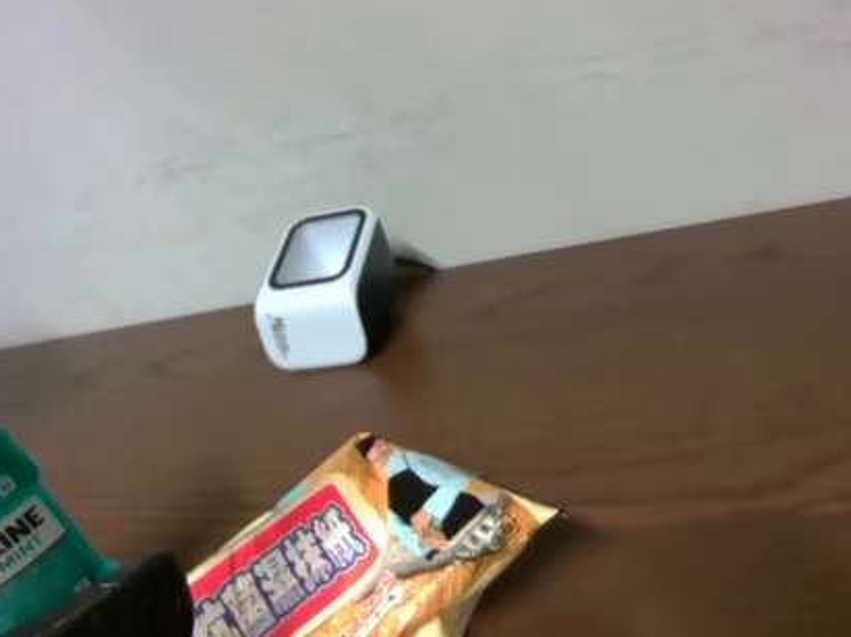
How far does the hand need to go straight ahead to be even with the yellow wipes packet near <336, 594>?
It's 128 millimeters.
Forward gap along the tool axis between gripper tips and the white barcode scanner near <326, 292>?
That'd be 398 millimeters.
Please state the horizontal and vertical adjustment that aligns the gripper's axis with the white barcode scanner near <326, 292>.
The gripper should go 143 millimeters left and 93 millimeters down.
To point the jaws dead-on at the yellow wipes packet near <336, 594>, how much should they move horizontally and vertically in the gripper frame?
The in-plane displacement from the gripper axis to the yellow wipes packet near <336, 594> amounts to 71 millimeters left and 124 millimeters down.
